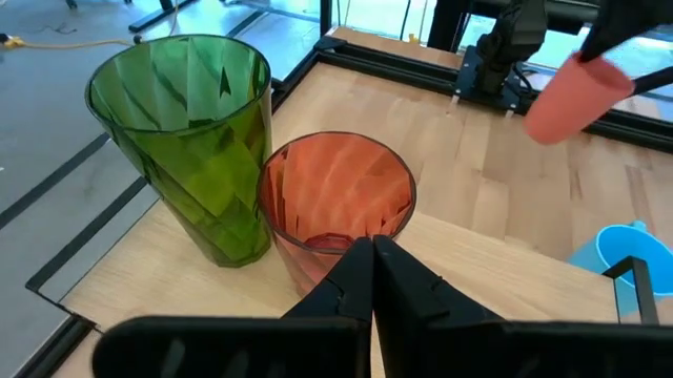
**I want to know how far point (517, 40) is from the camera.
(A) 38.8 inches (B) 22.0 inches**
B

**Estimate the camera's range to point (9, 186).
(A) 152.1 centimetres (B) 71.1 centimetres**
A

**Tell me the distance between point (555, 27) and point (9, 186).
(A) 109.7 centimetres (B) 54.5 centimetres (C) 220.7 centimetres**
C

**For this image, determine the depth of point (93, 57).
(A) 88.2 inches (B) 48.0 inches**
A

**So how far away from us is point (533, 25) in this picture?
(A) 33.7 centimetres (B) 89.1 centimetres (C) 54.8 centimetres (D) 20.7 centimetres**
C

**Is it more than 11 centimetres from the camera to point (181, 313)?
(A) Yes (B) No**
A

